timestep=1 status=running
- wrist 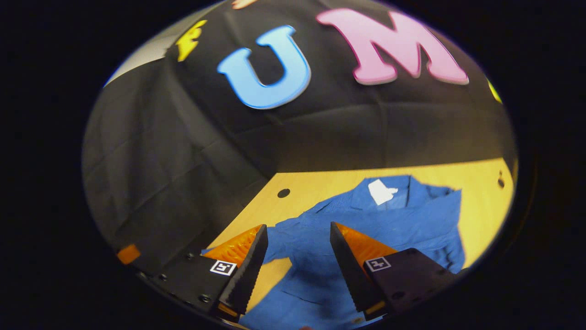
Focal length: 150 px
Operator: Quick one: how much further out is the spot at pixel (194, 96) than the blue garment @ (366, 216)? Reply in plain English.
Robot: The spot at pixel (194, 96) sits 21.1cm further back.
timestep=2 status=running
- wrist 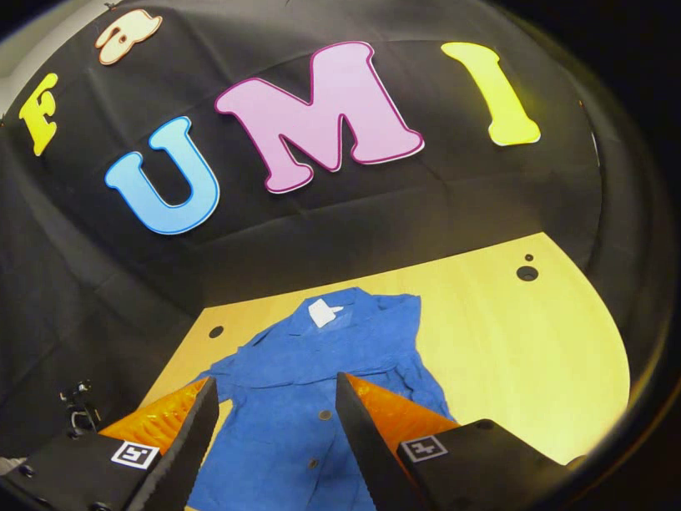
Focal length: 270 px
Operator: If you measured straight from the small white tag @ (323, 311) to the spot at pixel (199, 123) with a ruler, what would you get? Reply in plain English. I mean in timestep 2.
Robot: I get 58.5cm.
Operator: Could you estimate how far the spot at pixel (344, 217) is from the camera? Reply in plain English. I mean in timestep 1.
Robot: 34.3cm from the camera.
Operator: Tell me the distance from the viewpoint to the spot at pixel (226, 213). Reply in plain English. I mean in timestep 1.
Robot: It's 75.5cm away.
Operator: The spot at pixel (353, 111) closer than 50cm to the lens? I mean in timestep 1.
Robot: yes
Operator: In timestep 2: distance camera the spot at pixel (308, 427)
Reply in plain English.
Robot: 35.6cm or so.
